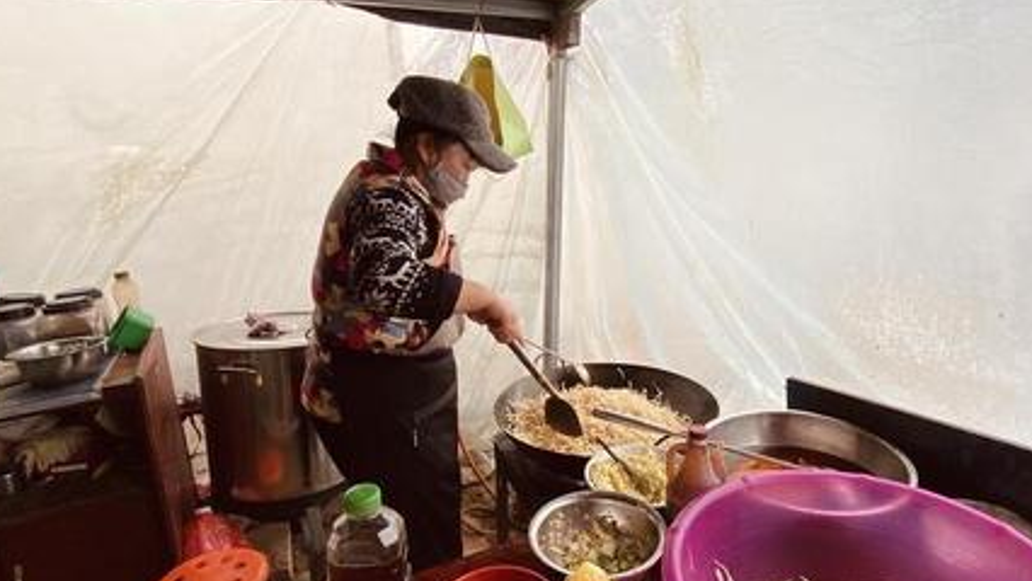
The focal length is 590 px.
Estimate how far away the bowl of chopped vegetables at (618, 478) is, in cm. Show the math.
Edge pixels: (585, 463), (666, 487)
Real span: about 25.7 cm
Span in the image = sqrt((666 - 585)^2 + (487 - 463)^2) = 84 px
Depth = focal length * real span / span in the image = 590 * 25.7 / 84 = 180.5 cm
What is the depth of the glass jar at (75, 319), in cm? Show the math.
Edge pixels: (38, 323), (114, 318)
Real span: about 32.4 cm
Span in the image = sqrt((114 - 38)^2 + (323 - 318)^2) = 76 px
Depth = focal length * real span / span in the image = 590 * 32.4 / 76 = 251.5 cm
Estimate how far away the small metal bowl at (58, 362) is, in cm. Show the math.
Edge pixels: (15, 369), (108, 354)
Real span: about 36.3 cm
Span in the image = sqrt((108 - 15)^2 + (369 - 354)^2) = 94 px
Depth = focal length * real span / span in the image = 590 * 36.3 / 94 = 227.8 cm
